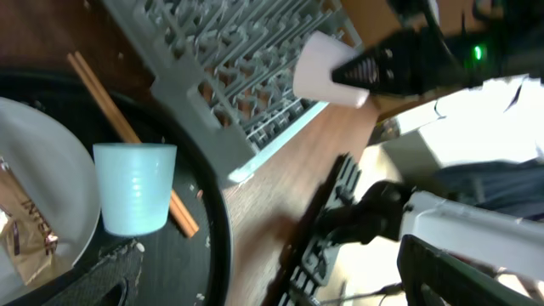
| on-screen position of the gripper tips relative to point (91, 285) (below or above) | above |
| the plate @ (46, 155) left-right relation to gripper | left |
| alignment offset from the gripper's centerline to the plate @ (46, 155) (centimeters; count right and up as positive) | (-22.1, -4.7) |
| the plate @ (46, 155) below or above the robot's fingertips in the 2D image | above |
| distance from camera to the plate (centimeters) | 26.7 |
